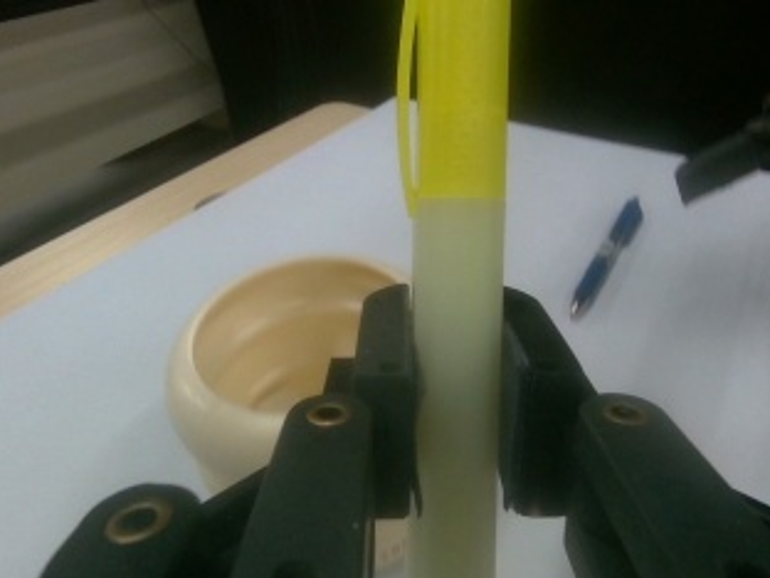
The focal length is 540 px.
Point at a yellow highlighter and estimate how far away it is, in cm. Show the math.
Pixel: (455, 169)
Opposite edges: (413, 295), (501, 297)
Apparent size = √((501 − 413)² + (297 − 295)²) = 88 px
Actual size ≈ 1.5 cm
Distance = focal length × actual size / apparent size = 540 × 1.5 / 88 = 9.2 cm
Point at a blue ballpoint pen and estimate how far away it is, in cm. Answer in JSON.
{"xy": [628, 218], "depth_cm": 38.8}
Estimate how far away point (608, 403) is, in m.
0.073
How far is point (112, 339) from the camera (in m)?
0.329
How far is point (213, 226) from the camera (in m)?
0.423
